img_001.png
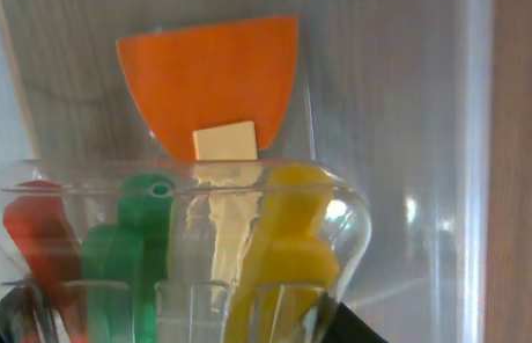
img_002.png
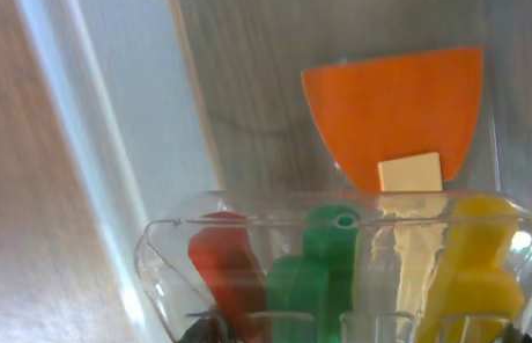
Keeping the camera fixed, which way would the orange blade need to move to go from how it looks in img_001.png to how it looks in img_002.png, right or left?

Right

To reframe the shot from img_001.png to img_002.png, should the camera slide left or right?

Left

